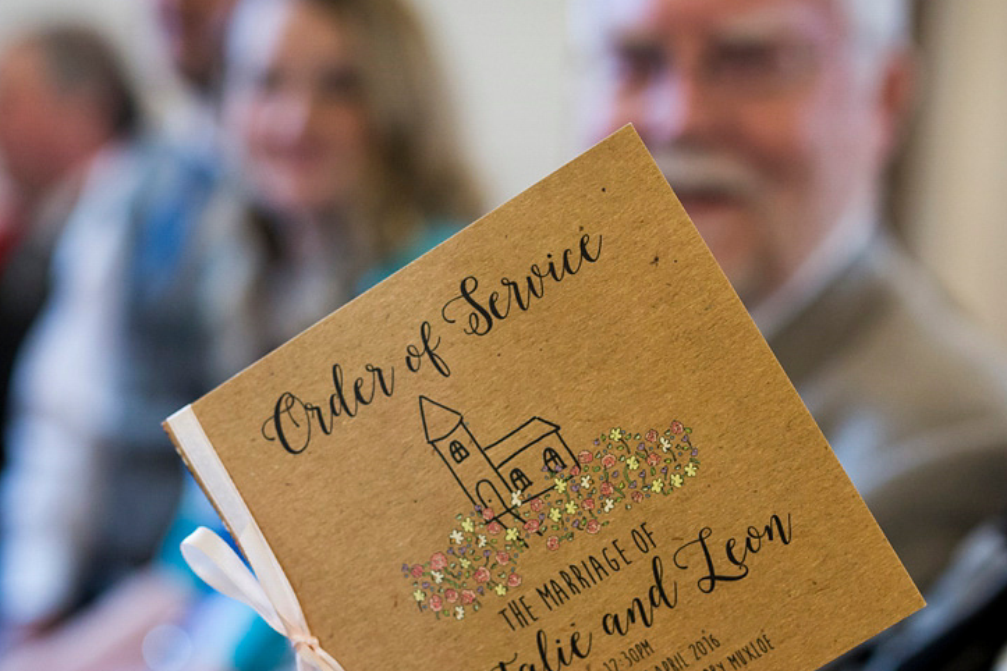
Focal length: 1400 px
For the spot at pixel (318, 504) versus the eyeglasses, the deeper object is the eyeglasses.
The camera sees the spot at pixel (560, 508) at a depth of 36.9 cm.
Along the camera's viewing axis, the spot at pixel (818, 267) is 83.3 cm out.
